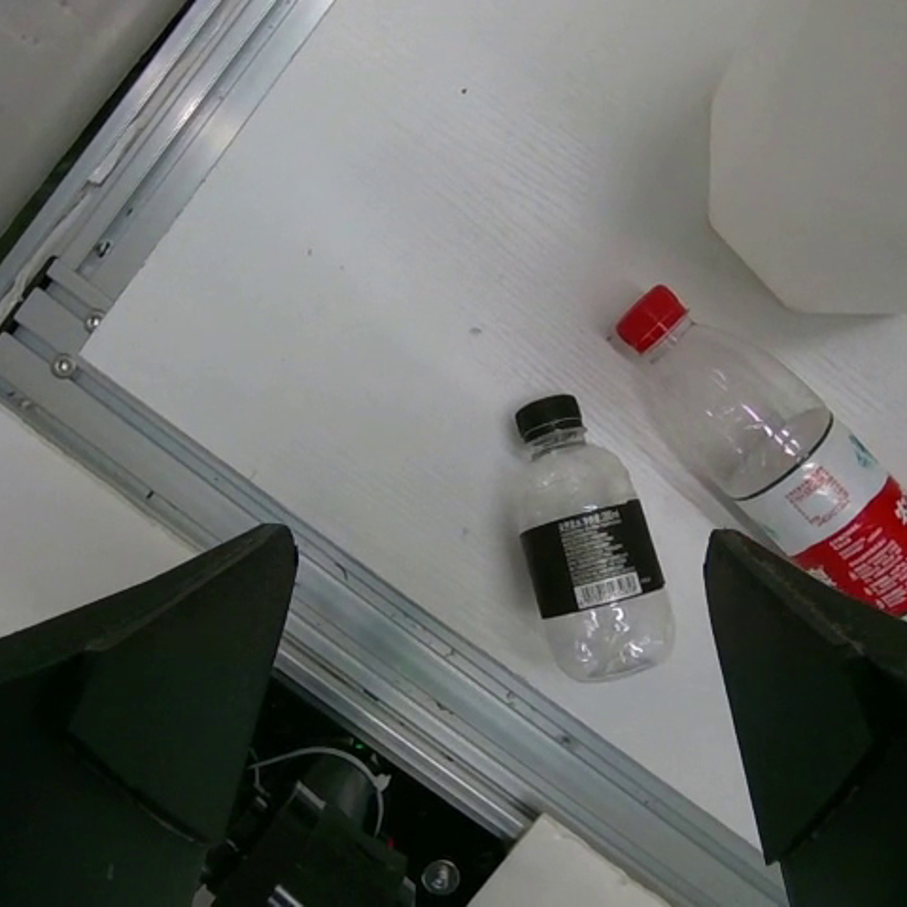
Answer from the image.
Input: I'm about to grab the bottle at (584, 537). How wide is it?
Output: 58 millimeters.
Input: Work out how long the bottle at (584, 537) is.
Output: 133 millimeters.
